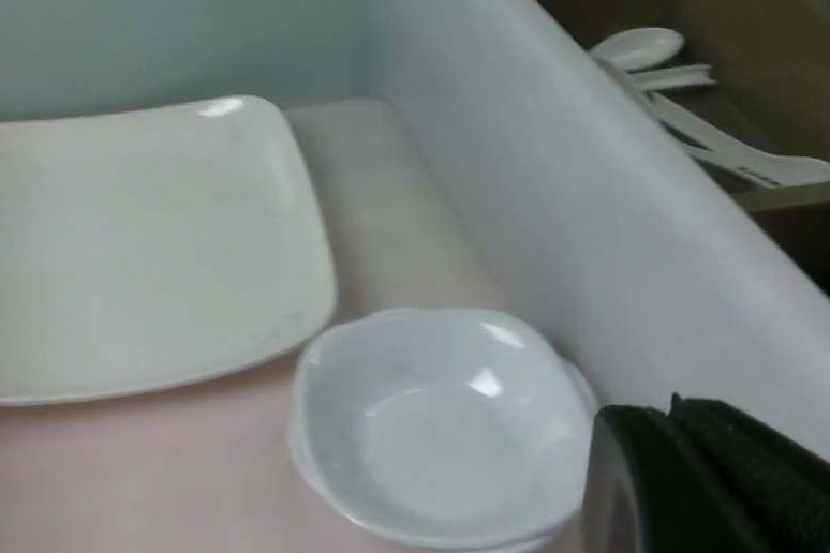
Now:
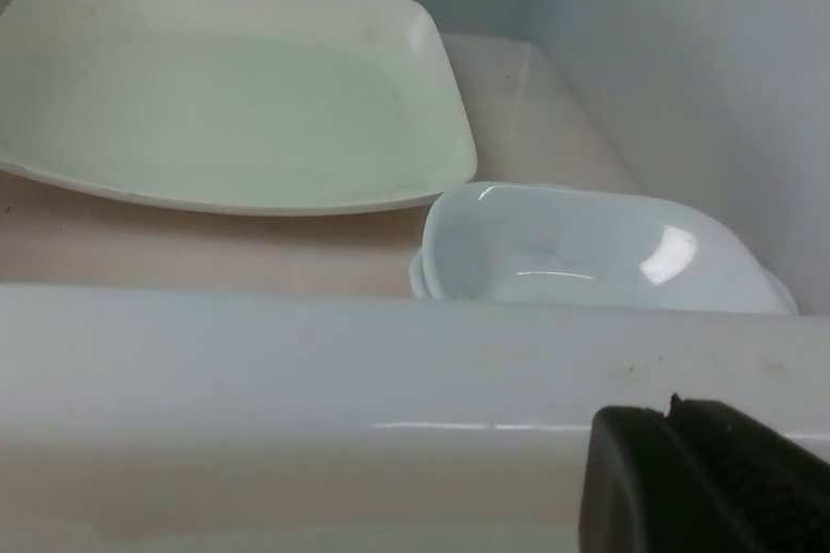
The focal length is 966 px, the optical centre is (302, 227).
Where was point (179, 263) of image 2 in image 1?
[108, 450]
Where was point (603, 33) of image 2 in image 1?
[430, 108]
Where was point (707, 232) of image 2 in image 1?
[518, 336]
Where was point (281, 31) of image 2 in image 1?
[156, 152]
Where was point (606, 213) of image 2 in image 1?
[441, 328]
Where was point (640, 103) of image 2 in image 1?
[468, 181]
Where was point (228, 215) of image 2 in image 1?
[141, 386]
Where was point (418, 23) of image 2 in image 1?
[274, 119]
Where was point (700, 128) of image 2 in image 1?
[512, 216]
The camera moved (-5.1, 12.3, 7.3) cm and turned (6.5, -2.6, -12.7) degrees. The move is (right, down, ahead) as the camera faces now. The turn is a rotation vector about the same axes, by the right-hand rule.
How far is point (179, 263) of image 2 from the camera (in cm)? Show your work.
Same point in image 1: (108, 450)
Lens distortion: small
Corrected for the turn = (108, 450) rotated by (-6.5, 2.6, 12.7) degrees = (90, 520)
Shift in y = 520 - 263 = 257 px
Pixels from centre = 520 - 227 = 293 px
Depth = (focal length * move down - pixels from centre * move ahead) / shift = (966 * 12.3 - 293 * 7.3) / 257 = (11881.8 - 2138.9) / 257 = 9742.9 / 257 = 37.9 cm
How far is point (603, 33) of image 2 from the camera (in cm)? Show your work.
Same point in image 1: (430, 108)
Lens distortion: small
Corrected for the turn = (430, 108) rotated by (-6.5, 2.6, 12.7) degrees = (485, 253)
Shift in y = 253 - 33 = 220 px
Pixels from centre = 253 - 227 = 26 px
Depth = (focal length * move down - pixels from centre * move ahead) / shift = (966 * 12.3 - 26 * 7.3) / 220 = (11881.8 - 189.8) / 220 = 11692 / 220 = 53.1 cm
